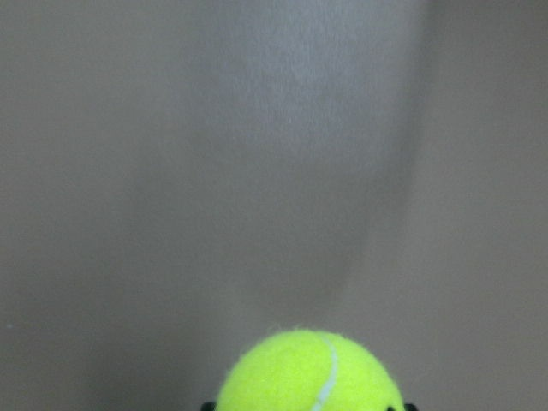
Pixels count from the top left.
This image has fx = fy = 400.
the spot at [5, 348] or the spot at [469, 338] nearer to camera
The spot at [5, 348] is in front.
How far into the scene is the spot at [407, 353], counting from the camera?
Close to 20.2 cm.
Estimate how far the spot at [469, 338] lies from the spot at [197, 147] in the physical scene.
I'd say 17.2 cm.
Estimate depth: the spot at [200, 237].
18.9 cm or so.
how far away is the spot at [197, 147] from the camera in this shot
18.8 cm, roughly.
Work out how far the spot at [374, 116] is from the camera's viewpoint.
20.1 cm, roughly.
Give the depth of the spot at [434, 249] relative to the camera.
Around 20.5 cm.
how far is the spot at [374, 116] from the spot at [5, 348] in real life
It's about 20.6 cm.
